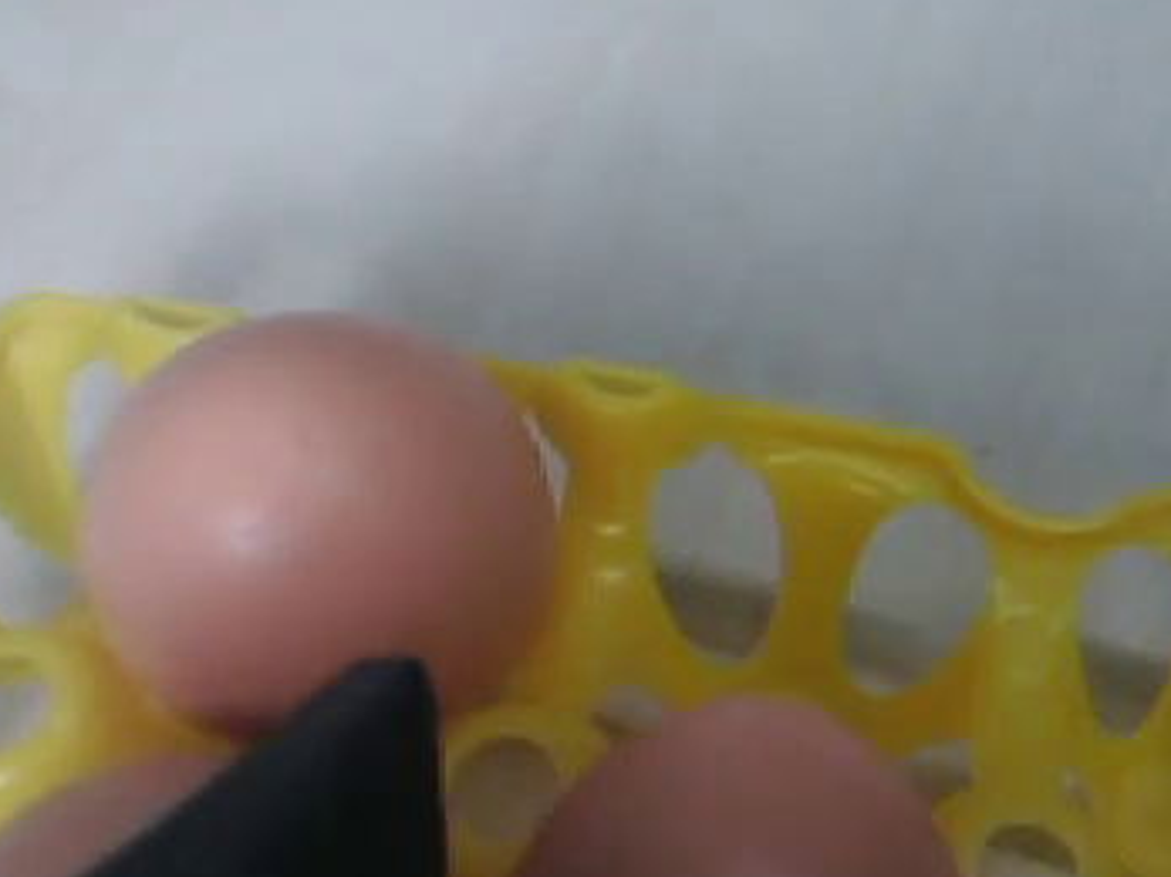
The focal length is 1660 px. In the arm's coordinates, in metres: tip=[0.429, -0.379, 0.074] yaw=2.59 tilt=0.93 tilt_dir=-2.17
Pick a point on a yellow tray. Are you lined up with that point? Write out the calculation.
Yellow tray: at (1061, 794)
Spot straight below the gripper: (841, 782)
Error right in the image ≈ 0.028 m
Error up in the image ≈ 0.016 m
Image right, in the arm's axes = (cos(yaw), sin(yaw)) = (cos(2.59), sin(2.59)) = (-0.852, 0.524)
Image up, in the arm's axes = (-sin(yaw), cos(yaw)) = (-0.524, -0.852)
Move = error right * image right + error up * image up = 0.028 * (-0.852, 0.524) + 0.016 * (-0.524, -0.852) = (-0.032, 0.001) m
Goal = tip + move = (0.429, -0.379) + (-0.032, 0.001) = (0.397, -0.378) m
Distance to move = sqrt((-0.032)^2 + 0.001^2) = 0.032 m
Lined up (within 0.02 m)? 0.032 >= 0.02, so no
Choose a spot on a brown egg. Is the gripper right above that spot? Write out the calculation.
Brown egg: at (318, 490)
Spot straight below the gripper: (841, 782)
Error right in the image ≈ -0.044 m
Error up in the image ≈ 0.028 m
Image right, in the arm's axes = (cos(yaw), sin(yaw)) = (cos(2.59), sin(2.59)) = (-0.852, 0.524)
Image up, in the arm's axes = (-sin(yaw), cos(yaw)) = (-0.524, -0.852)
Move = error right * image right + error up * image up = -0.044 * (-0.852, 0.524) + 0.028 * (-0.524, -0.852) = (0.023, -0.047) m
Goal = tip + move = (0.429, -0.379) + (0.023, -0.047) = (0.452, -0.426) m
Distance to move = sqrt(0.023^2 + (-0.047)^2) = 0.052 m
Lined up (within 0.02 m)? 0.052 >= 0.02, so no
